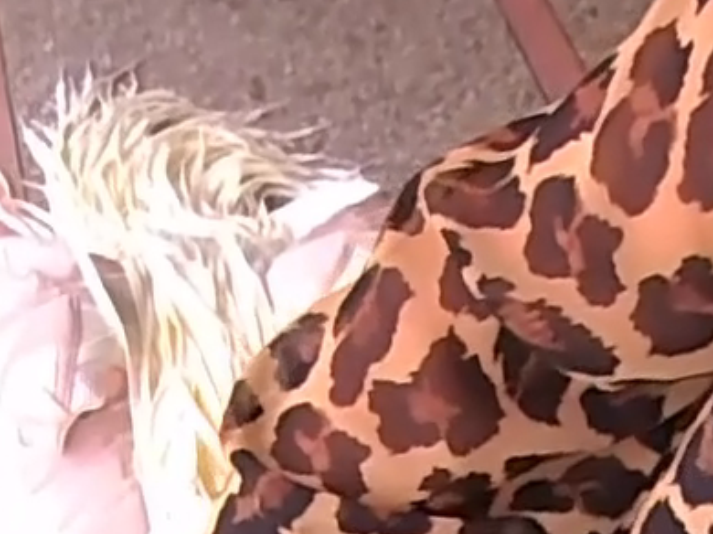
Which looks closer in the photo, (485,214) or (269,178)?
(485,214)

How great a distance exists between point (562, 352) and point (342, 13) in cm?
112.1

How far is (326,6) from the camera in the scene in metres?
1.361

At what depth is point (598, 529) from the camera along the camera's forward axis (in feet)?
1.041

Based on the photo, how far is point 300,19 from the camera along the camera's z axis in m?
1.338

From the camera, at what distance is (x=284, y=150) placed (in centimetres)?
119.9

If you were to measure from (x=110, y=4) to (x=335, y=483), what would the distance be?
1.112m

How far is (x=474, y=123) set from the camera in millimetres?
1248

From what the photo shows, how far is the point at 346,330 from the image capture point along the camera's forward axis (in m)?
0.320

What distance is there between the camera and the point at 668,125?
25.7 centimetres

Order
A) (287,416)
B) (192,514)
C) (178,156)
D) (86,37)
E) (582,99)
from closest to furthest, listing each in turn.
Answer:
(582,99), (287,416), (192,514), (178,156), (86,37)

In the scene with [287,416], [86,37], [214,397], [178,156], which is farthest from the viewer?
[86,37]

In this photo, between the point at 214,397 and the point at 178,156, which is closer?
the point at 214,397

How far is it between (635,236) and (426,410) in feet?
0.231

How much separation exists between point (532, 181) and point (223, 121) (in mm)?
947

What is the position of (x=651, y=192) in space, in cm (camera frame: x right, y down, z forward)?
(6.4, -1.6, 26.2)

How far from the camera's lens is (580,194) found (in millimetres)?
272

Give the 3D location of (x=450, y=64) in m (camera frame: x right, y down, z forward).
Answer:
(0.104, -0.224, 1.328)

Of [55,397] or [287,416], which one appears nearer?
[287,416]

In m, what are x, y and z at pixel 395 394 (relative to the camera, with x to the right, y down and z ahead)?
(0.010, 0.033, 0.307)

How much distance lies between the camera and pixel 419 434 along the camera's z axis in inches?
11.95

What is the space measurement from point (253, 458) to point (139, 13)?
1087mm

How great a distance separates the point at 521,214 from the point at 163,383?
55.7 cm
